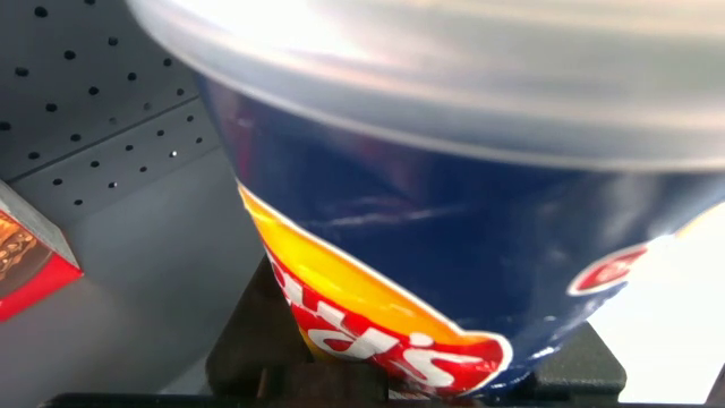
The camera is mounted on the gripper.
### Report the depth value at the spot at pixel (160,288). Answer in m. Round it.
approx. 0.23 meters

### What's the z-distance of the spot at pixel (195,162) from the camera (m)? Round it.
approx. 0.29 meters

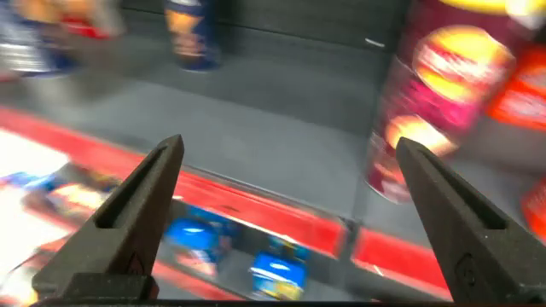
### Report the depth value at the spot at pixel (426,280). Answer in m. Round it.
approx. 0.28 meters

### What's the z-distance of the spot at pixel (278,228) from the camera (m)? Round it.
approx. 0.32 meters

